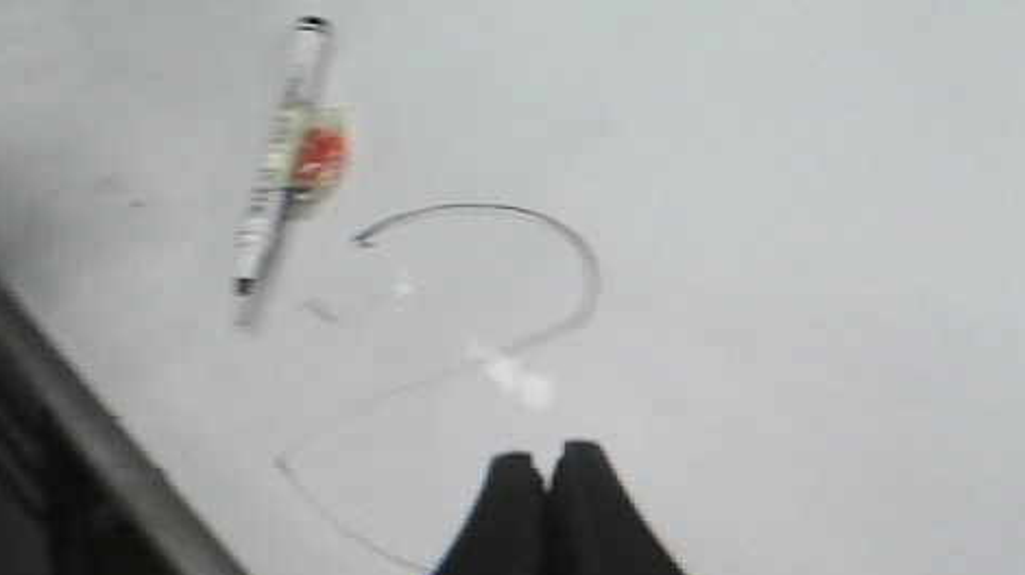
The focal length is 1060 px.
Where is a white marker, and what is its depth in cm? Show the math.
Location: (312, 42)
Edges: (243, 294), (318, 21)
Size in pixels = sqrt((318 - 243)^2 + (294 - 21)^2) = 283 px
Physical size: about 13.3 cm
Depth = focal length * physical size / size in pixels = 1060 * 13.3 / 283 = 49.8 cm
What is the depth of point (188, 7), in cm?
55.7
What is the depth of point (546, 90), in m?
0.450
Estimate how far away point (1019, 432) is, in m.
0.334
